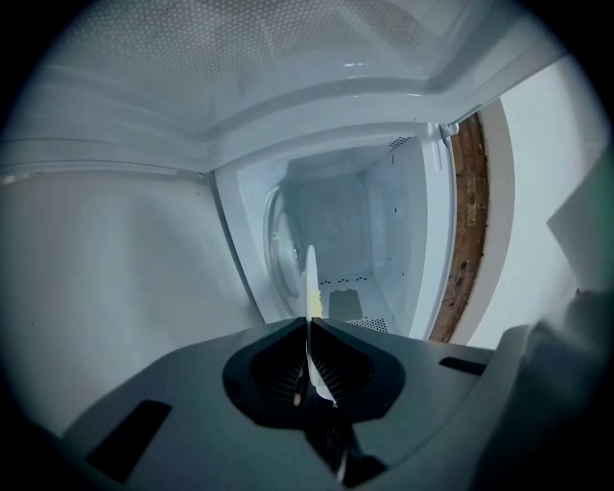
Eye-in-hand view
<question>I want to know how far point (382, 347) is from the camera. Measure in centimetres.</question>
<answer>Roughly 5.7 centimetres.</answer>
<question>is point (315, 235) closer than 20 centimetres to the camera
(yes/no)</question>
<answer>no</answer>
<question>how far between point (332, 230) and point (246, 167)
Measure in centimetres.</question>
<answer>About 28.4 centimetres apart.</answer>
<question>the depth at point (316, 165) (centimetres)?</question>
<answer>I'd estimate 25.8 centimetres.</answer>
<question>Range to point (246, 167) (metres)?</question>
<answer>I'd estimate 0.123 metres.</answer>
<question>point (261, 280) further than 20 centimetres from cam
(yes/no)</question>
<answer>no</answer>
